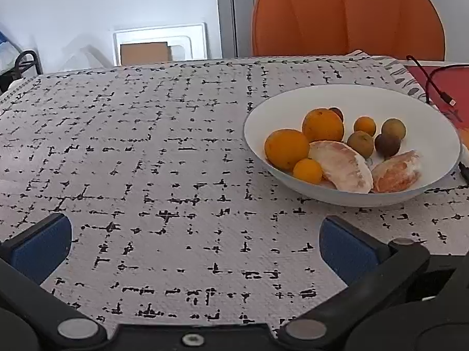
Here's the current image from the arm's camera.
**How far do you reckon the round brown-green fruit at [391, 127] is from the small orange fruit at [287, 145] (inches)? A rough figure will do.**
5 in

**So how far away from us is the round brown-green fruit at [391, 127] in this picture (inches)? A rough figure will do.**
14 in

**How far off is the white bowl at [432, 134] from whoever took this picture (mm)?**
326 mm

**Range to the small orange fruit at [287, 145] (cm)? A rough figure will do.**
32 cm

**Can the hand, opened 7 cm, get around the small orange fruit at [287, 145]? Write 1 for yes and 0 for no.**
1

